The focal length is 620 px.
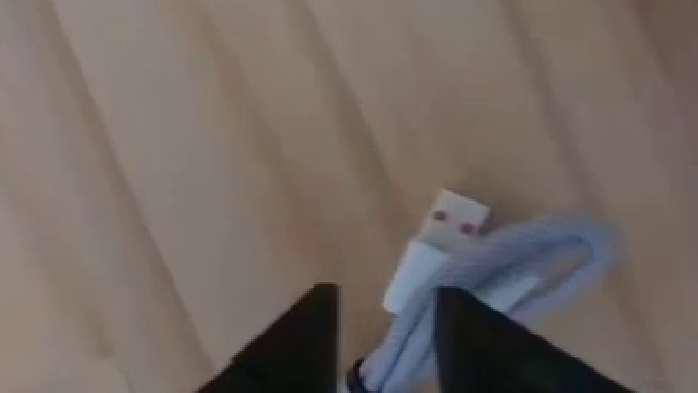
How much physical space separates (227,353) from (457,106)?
0.252 ft

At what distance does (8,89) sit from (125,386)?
0.076 meters

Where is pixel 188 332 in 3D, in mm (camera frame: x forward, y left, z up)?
(145, 38, -32)

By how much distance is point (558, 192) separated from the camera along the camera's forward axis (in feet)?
0.431

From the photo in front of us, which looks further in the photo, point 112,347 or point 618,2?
point 112,347

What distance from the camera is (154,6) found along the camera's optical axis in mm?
139

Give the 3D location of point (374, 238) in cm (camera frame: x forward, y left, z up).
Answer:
(13.7, -0.6, -0.9)

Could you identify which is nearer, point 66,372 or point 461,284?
point 461,284

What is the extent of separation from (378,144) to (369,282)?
3.1 centimetres

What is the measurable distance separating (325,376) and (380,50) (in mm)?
78

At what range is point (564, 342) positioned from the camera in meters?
0.134

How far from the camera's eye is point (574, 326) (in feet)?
0.437

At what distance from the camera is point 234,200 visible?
0.461ft

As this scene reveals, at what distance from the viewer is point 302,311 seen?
9.1 cm

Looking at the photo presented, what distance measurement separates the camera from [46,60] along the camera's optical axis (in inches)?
5.66

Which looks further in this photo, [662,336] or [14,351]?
[14,351]

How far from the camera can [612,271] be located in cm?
13.1

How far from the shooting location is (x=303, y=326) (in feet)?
0.279

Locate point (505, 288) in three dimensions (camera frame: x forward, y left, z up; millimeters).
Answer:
(130, -33, -19)

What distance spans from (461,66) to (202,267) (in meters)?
0.073

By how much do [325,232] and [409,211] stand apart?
19 millimetres
